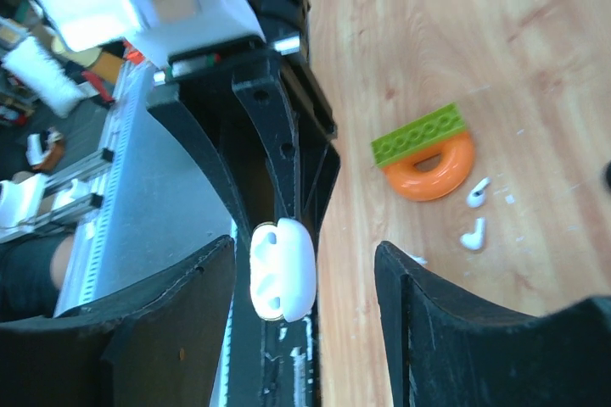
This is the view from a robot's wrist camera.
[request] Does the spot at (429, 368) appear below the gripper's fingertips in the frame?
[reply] yes
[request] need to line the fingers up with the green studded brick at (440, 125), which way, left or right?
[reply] right
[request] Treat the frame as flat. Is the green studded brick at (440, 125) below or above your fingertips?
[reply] above
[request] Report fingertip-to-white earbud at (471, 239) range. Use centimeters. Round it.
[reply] 23
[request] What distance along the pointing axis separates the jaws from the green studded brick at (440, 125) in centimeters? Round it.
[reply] 21
